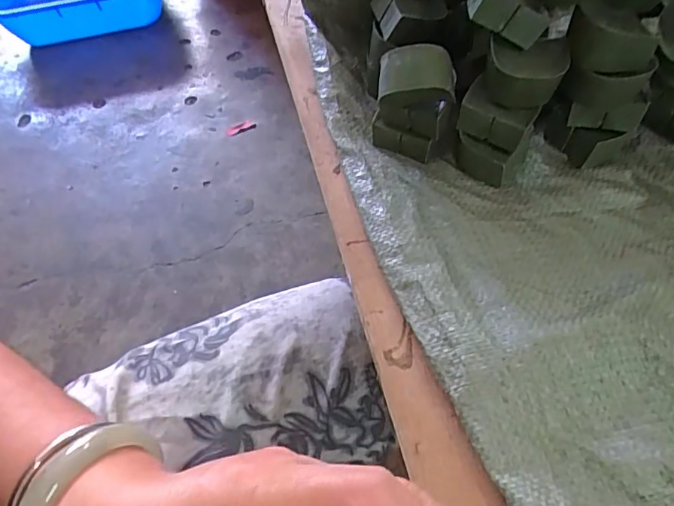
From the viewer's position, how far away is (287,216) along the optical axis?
1.24m

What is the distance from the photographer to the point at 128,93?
154.1 centimetres

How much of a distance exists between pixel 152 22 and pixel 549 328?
1.84 meters

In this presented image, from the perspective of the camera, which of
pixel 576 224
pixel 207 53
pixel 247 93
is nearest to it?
pixel 576 224

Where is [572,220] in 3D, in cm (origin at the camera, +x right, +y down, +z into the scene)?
(15.2, -2.1, 32.8)

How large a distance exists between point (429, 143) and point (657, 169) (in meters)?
0.15

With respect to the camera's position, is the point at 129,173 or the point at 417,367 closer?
the point at 417,367

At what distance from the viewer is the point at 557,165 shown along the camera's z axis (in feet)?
1.17

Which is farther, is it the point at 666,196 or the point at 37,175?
the point at 37,175

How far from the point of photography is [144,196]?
4.259 ft

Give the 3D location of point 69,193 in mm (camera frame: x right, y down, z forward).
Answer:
(-689, -154, 1308)

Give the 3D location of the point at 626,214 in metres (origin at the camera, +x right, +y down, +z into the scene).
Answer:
(0.189, -0.025, 0.332)

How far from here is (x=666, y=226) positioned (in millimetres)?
323

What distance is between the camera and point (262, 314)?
1.463 feet

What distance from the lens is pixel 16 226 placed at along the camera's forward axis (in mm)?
1261

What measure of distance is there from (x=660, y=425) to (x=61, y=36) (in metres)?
2.04

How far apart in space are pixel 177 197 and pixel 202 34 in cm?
72.8

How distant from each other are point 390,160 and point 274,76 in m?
1.25

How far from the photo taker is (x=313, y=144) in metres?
0.39

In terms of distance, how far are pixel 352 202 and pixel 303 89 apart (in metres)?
0.13

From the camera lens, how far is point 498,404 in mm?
253

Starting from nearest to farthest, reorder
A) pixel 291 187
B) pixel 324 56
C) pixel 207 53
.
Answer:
1. pixel 324 56
2. pixel 291 187
3. pixel 207 53
